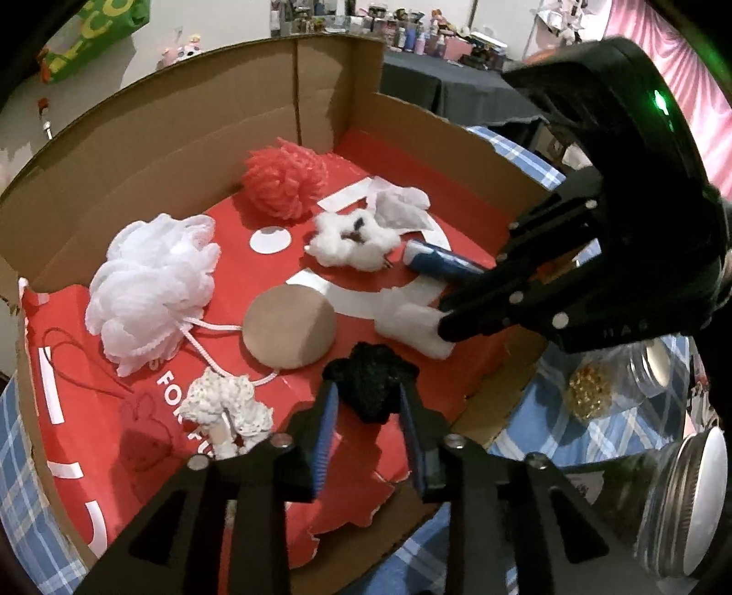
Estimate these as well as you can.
**Question:** Pixel (500, 229) is how far from the camera? No need to be exact.
**Answer:** Approx. 0.21 metres

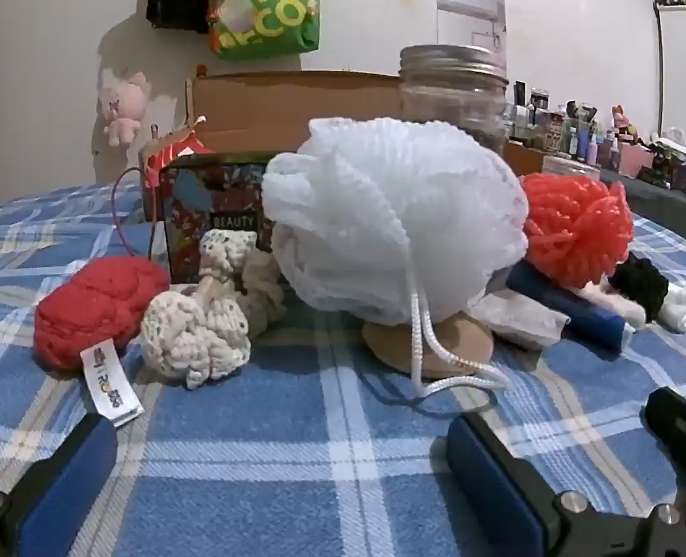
**Question:** Pixel (170, 507) is how far from the camera? No need to be exact.
**Answer:** Approx. 0.08 metres

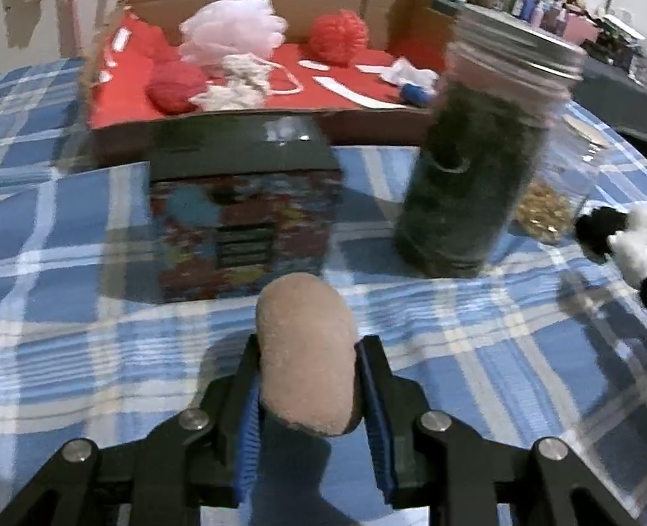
**Question:** Pixel (193, 492) is how far from the camera? No need to be exact.
**Answer:** Approx. 0.06 metres

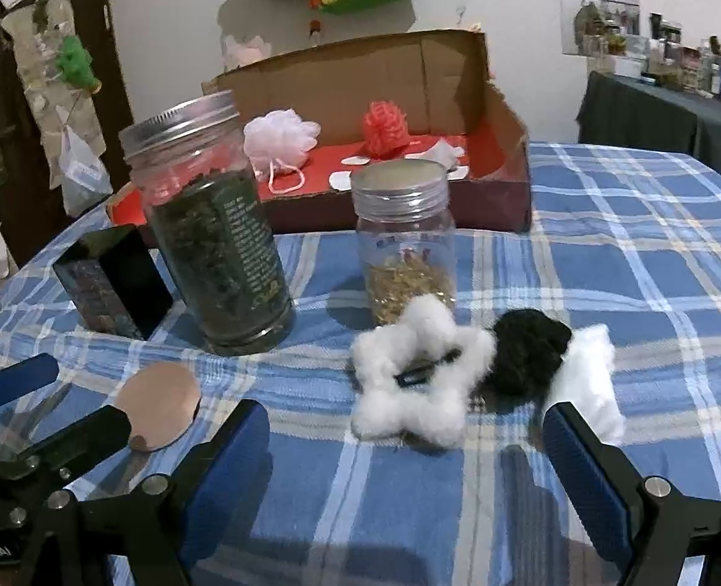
**Question:** Pixel (156, 50) is how far from the camera? No need to be exact.
**Answer:** Approx. 1.19 metres

